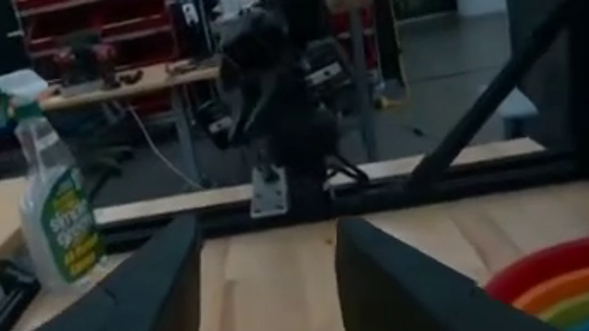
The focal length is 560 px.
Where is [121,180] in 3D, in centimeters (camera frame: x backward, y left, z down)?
(-364.6, 117.3, 10.4)

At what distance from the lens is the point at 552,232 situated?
64.9cm

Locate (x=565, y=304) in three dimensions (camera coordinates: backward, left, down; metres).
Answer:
(-0.384, -0.174, 0.090)

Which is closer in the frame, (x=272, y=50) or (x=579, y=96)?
(x=272, y=50)

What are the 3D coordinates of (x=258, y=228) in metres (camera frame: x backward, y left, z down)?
(-0.776, 0.053, 0.088)

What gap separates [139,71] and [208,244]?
275.3 centimetres

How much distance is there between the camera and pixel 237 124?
573 millimetres

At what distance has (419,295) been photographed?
0.08 meters

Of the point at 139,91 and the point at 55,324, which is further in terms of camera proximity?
the point at 139,91

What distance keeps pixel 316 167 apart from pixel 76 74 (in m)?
2.86

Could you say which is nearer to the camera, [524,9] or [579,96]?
[579,96]

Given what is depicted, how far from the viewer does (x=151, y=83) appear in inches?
116.78

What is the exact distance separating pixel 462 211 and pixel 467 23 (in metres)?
5.35

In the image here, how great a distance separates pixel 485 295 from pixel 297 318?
0.51m

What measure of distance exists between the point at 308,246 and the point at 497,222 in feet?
0.74

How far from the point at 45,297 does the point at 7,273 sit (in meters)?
0.07

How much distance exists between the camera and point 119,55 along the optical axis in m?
3.74

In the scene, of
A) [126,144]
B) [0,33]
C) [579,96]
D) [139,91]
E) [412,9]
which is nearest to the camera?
[579,96]

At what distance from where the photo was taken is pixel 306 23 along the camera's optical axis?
1.992 feet

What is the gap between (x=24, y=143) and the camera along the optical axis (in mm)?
648

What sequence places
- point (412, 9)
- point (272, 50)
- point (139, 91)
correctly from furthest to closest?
point (412, 9)
point (139, 91)
point (272, 50)

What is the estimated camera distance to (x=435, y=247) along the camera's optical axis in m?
0.66

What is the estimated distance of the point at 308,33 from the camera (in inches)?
24.05
